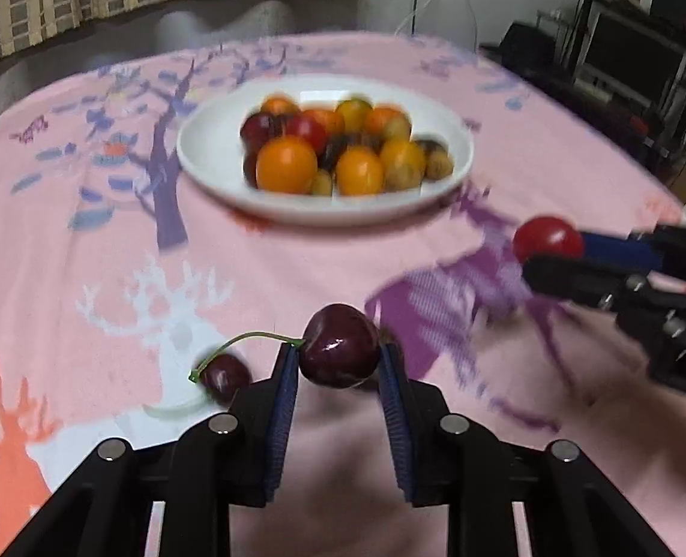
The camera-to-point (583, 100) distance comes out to 849 mm.
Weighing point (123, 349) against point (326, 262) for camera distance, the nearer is point (123, 349).
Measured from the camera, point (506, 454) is 68 mm away.
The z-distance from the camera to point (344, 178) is 247 mm.
